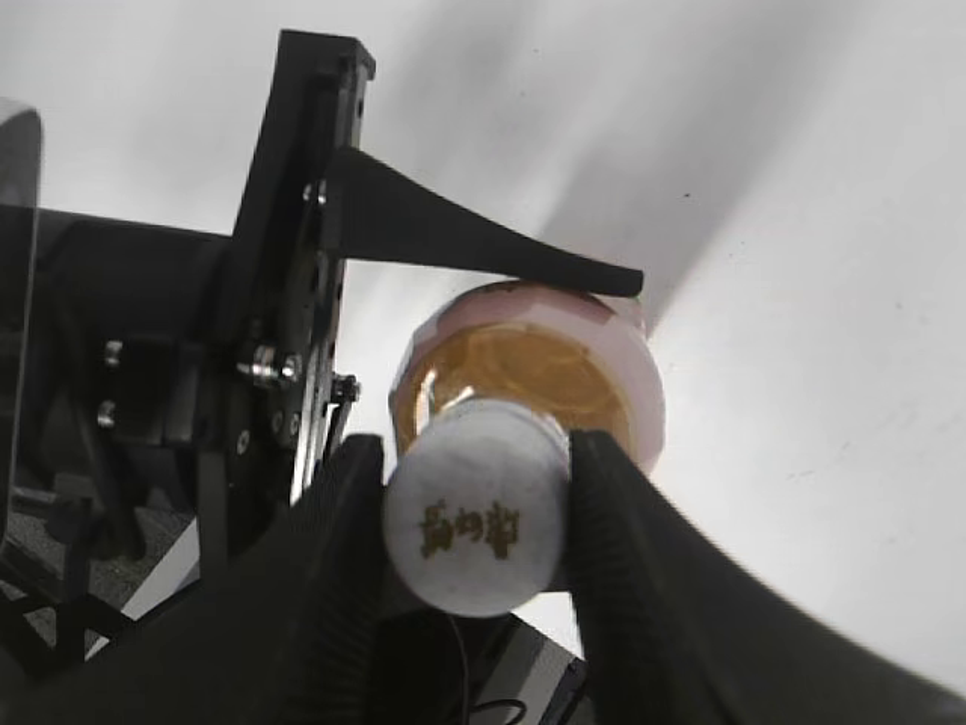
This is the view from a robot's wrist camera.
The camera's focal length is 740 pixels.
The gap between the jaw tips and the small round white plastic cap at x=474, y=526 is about 0.4 inches.
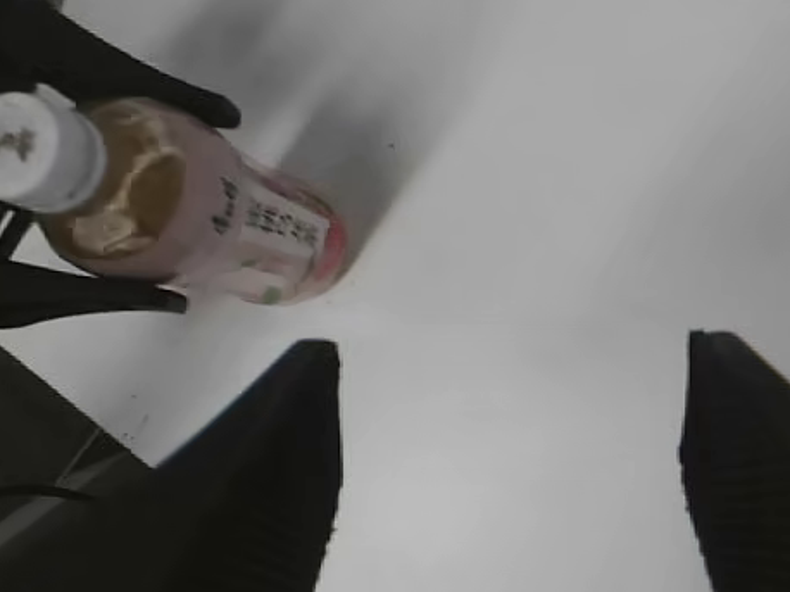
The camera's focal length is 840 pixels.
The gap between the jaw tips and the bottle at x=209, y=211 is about 7.7 inches.
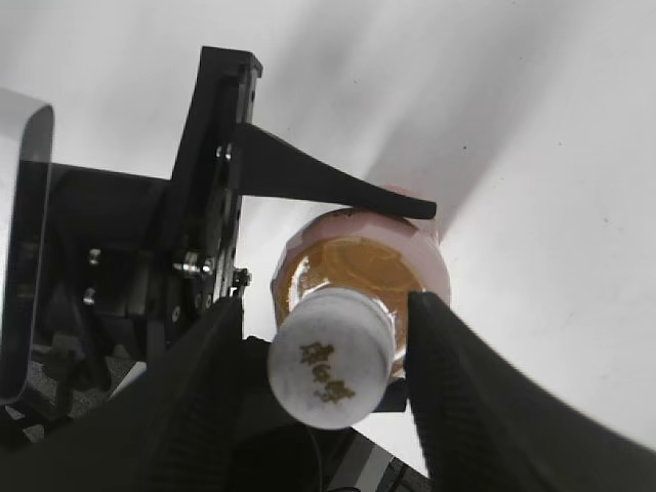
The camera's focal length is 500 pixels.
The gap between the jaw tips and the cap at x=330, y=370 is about 0.3 inches.
